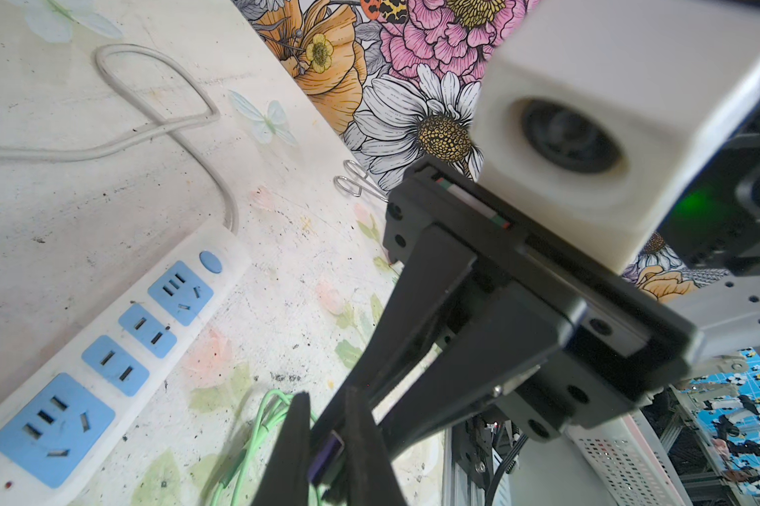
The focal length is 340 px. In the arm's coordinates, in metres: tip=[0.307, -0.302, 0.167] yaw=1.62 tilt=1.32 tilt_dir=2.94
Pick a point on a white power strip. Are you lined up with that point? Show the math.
White power strip: pixel (97, 378)
Where the gripper would land if it went straight down: (125, 481)
Offset right in the image ≈ -0.037 m
Offset up in the image ≈ 0.036 m
Image right, in the arm's axes = (cos(yaw), sin(yaw)) = (cos(1.62), sin(1.62)) = (-0.049, 0.999)
Image up, in the arm's axes = (-sin(yaw), cos(yaw)) = (-0.999, -0.049)
Move = offset right × image right + offset up × image up = -0.037 × (-0.049, 0.999) + 0.036 × (-0.999, -0.049) = (-0.034, -0.039) m
New position = tip + move = (0.307, -0.302) + (-0.034, -0.039) = (0.273, -0.341) m
Length of the move = √((-0.034)² + (-0.039)²) = 0.052 m
Lined up (within 0.02 m)? 0.052 ≥ 0.02, so no
